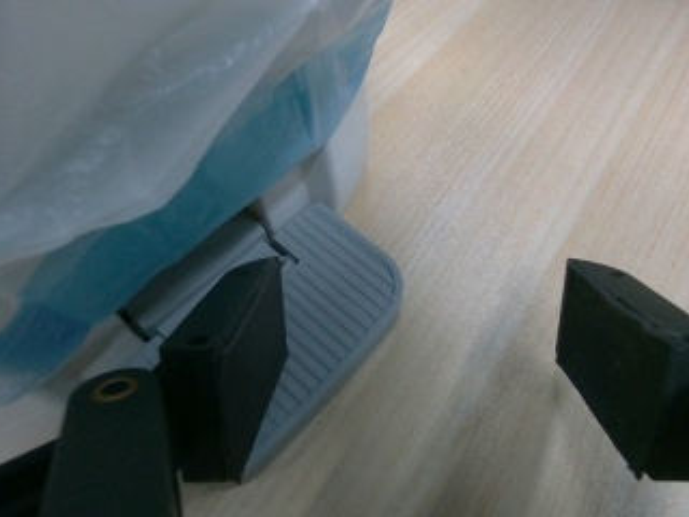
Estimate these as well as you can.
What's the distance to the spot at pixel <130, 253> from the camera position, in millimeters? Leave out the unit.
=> 82
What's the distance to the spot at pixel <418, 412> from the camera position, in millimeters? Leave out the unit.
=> 109
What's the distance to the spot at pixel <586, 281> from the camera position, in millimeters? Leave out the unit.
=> 80
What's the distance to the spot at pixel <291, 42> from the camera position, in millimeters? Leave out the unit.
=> 69
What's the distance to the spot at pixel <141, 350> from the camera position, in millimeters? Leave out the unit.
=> 106
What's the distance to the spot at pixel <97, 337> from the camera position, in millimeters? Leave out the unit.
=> 100
